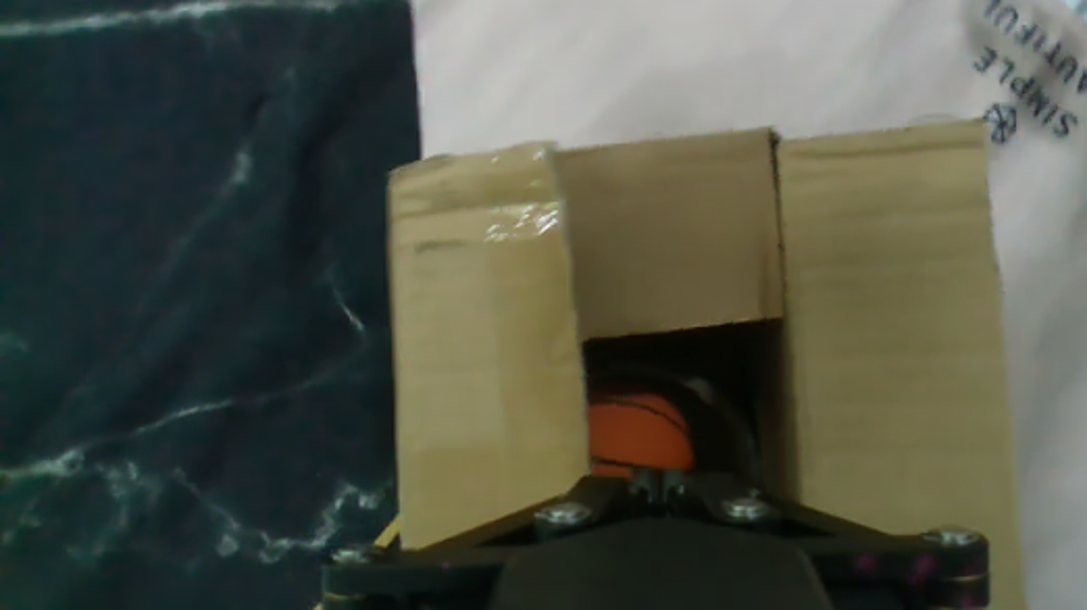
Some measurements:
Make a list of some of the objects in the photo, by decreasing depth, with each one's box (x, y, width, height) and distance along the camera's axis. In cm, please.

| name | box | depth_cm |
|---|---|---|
| orange ball | [589, 393, 107, 84] | 34.4 |
| cardboard box | [389, 123, 633, 485] | 25.8 |

